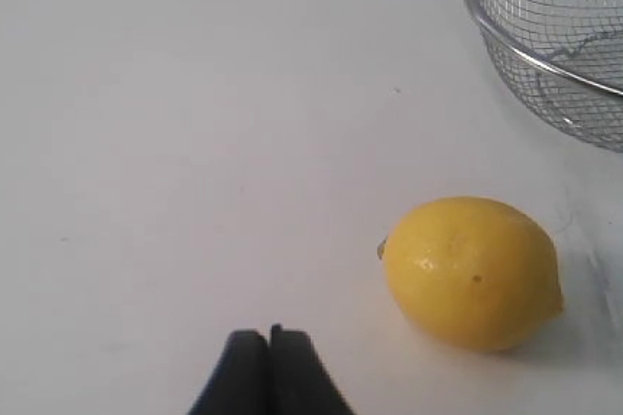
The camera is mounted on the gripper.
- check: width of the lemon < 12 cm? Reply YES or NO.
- YES
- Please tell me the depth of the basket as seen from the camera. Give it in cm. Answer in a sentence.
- The camera is 44.1 cm from the basket.
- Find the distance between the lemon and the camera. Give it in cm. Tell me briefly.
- Close to 23.6 cm.
